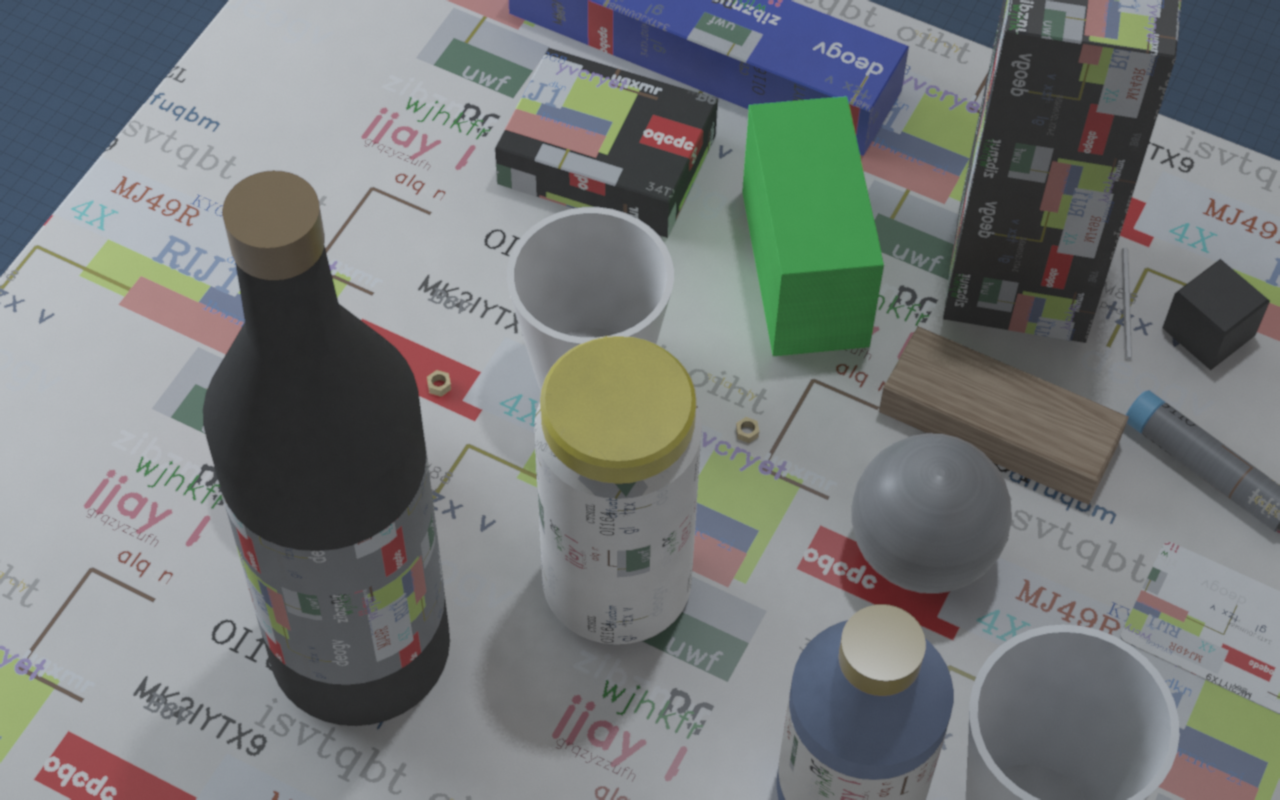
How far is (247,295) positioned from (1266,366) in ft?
1.691

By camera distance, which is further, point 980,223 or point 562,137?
point 562,137

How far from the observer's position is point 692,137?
3.528ft

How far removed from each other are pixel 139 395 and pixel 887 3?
1.173m

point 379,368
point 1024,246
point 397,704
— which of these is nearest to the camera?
point 379,368

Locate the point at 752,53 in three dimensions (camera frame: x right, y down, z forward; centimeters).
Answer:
(5.4, -16.5, 109.6)

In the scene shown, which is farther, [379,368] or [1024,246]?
[1024,246]

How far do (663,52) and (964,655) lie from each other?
13.33 inches

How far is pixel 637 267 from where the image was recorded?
1.006m

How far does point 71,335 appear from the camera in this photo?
1047 millimetres

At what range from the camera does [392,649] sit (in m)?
0.898

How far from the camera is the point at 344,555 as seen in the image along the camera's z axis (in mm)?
824

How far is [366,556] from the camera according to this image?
0.831 meters

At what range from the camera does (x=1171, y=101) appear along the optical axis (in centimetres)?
200.0

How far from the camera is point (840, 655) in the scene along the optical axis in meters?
0.828

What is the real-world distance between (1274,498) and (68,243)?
0.558 m

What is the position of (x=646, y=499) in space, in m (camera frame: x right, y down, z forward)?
(0.002, 0.037, 0.861)
